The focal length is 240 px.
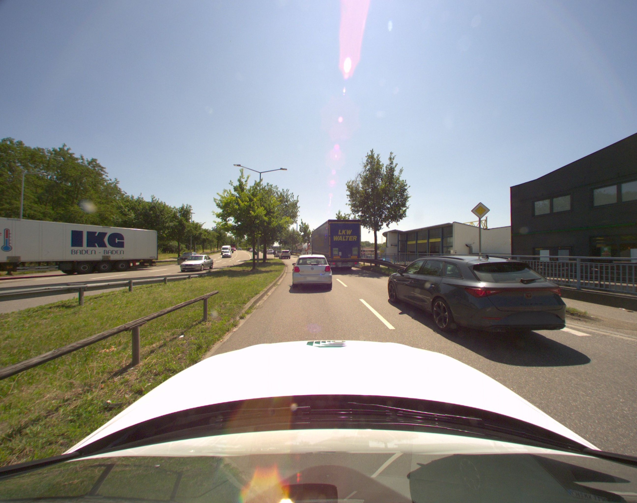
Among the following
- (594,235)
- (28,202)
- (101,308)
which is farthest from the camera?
(28,202)

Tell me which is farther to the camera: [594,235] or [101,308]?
[594,235]

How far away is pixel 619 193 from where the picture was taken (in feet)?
43.6

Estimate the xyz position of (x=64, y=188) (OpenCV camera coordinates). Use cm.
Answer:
(-3233, -759, 2978)

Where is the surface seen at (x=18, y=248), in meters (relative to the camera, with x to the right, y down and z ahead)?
(-20.56, -0.14, 16.10)

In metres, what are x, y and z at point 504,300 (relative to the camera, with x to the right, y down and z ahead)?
(2.78, 0.76, 3.64)

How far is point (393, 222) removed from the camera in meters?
19.3

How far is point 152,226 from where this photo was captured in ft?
91.9

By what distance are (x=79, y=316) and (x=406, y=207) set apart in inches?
758

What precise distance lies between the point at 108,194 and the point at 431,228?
48.4 metres

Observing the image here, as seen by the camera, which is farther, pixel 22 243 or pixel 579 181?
pixel 22 243

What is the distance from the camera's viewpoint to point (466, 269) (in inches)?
166

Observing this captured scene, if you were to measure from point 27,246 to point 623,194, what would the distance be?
122 feet

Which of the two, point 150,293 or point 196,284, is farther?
point 196,284

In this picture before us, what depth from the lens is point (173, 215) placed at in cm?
3725

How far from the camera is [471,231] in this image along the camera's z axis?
3184 cm

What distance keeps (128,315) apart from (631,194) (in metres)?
22.9

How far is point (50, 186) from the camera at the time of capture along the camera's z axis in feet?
92.0

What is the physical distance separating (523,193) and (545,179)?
1656mm

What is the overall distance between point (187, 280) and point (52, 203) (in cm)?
3397

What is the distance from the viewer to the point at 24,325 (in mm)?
4889

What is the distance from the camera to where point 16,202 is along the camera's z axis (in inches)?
902

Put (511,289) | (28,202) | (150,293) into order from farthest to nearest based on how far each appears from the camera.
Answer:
(28,202)
(150,293)
(511,289)
